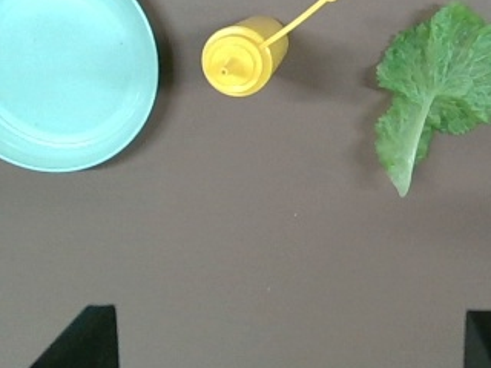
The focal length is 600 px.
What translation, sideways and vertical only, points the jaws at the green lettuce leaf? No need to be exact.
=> Right by 11cm, up by 5cm
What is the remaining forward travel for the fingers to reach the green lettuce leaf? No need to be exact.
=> Around 36cm
